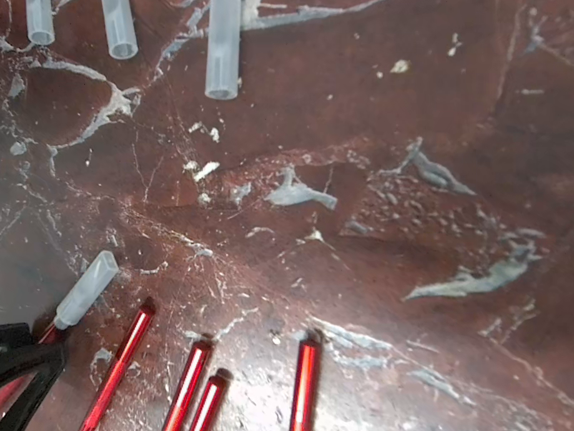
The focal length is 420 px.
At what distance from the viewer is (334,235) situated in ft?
0.533

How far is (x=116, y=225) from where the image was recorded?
7.44 inches

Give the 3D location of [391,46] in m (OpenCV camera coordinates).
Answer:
(0.032, -0.052, 0.155)

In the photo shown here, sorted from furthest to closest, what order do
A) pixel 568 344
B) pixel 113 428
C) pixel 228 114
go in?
1. pixel 113 428
2. pixel 228 114
3. pixel 568 344

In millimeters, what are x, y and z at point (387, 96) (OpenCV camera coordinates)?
(31, -37, 156)

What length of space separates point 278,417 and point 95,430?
0.101 m

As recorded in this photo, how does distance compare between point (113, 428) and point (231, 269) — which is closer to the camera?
point (231, 269)

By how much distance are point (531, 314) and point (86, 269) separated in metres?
0.178

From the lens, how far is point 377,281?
15.9cm

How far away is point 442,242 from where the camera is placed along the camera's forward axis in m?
0.154

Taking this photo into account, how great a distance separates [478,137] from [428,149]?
14 mm

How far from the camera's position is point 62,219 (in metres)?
0.198

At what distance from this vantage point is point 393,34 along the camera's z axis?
0.154 metres

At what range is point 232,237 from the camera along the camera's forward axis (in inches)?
6.81

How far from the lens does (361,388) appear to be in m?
0.162

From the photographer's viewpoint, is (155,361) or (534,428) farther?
(155,361)

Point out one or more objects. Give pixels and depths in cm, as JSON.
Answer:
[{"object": "cap", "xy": [87, 286], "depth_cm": 19.1}]

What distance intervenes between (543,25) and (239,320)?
0.132 m
